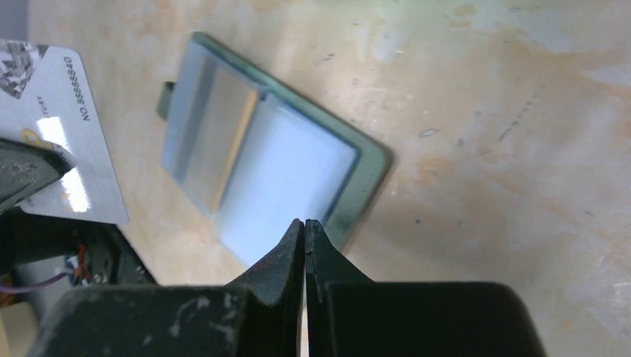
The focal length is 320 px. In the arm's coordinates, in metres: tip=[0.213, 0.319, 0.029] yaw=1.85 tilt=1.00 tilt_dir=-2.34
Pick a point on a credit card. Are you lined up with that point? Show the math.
Credit card: pixel (49, 118)
Going straight down, the gripper lands at: (328, 220)
Offset right in the image ~ -0.074 m
Offset up in the image ~ 0.046 m
Image right, in the arm's axes = (cos(yaw), sin(yaw)) = (cos(1.85), sin(1.85)) = (-0.276, 0.961)
Image up, in the arm's axes = (-sin(yaw), cos(yaw)) = (-0.961, -0.276)
Move = offset right * image right + offset up * image up = -0.074 * (-0.276, 0.961) + 0.046 * (-0.961, -0.276) = (-0.024, -0.084) m
Target = tip + move = (0.213, 0.319) + (-0.024, -0.084) = (0.189, 0.235) m
Length of the move = sqrt((-0.024)**2 + (-0.084)**2) = 0.087 m
Lined up (within 0.02 m)? 0.087 >= 0.02, so no
